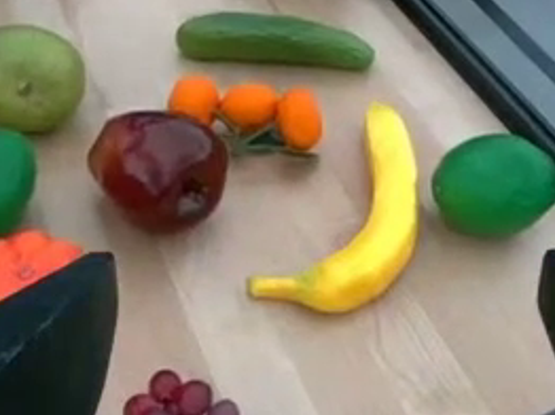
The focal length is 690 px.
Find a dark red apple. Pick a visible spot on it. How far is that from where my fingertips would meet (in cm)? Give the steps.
Where the fingertips would meet: pixel (327, 276), depth ≈ 10.9 cm
Dark red apple: pixel (157, 155), depth ≈ 40.7 cm
Forward = object depth − fingertip depth = 40.7 − 10.9 = 29.8 cm
Right of the fingertips ≈ -7.2 cm
Down from the fingertips ≈ -2.1 cm
Straight-line distance = √(forward² + right² + down²) = √(29.8² + (-7.2)² + (-2.1)²) = 30.7 cm
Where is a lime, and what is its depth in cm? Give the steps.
Position in the image: (496, 176)
Edge pixels: (495, 134), (495, 233)
Size in pixels = 233 − 134 = 99 px
Actual size ≈ 6.5 cm
Depth = focal length × actual size / size in pixels = 690 × 6.5 / 99 = 45.3 cm
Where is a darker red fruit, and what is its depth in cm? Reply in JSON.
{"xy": [142, 403], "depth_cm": 34.2}
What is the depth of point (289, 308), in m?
0.422
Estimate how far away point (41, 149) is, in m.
0.486
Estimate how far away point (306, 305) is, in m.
0.423
